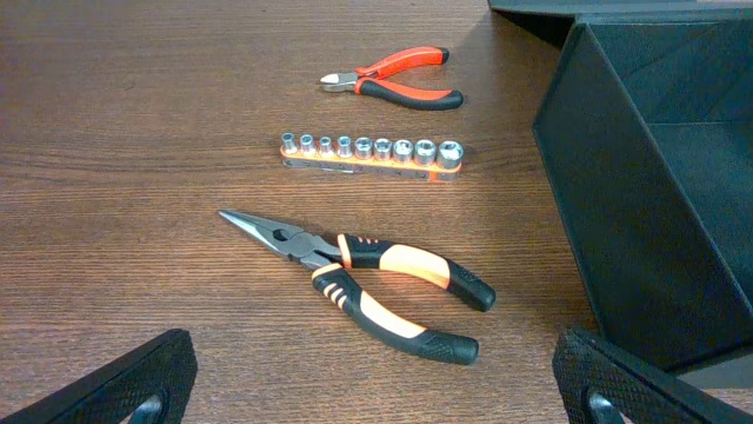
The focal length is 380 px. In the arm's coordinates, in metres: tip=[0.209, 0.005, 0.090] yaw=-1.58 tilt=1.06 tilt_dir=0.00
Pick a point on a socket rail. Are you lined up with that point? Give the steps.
Socket rail: pixel (371, 153)
Going straight down, the gripper lands at: (378, 408)
Offset right in the image ≈ -0.005 m
Offset up in the image ≈ 0.150 m
Image right, in the arm's axes = (cos(yaw), sin(yaw)) = (cos(-1.58), sin(-1.58)) = (-0.009, -1.000)
Image up, in the arm's axes = (-sin(yaw), cos(yaw)) = (1.000, -0.009)
Move = offset right · image right + offset up · image up = -0.005 · (-0.009, -1.000) + 0.150 · (1.000, -0.009) = (0.150, 0.004) m
New position = tip + move = (0.209, 0.005) + (0.150, 0.004) = (0.359, 0.009) m
Distance to move = √(0.150² + 0.004²) = 0.150 m
Lined up (within 0.02 m)? 0.150 ≥ 0.02, so no
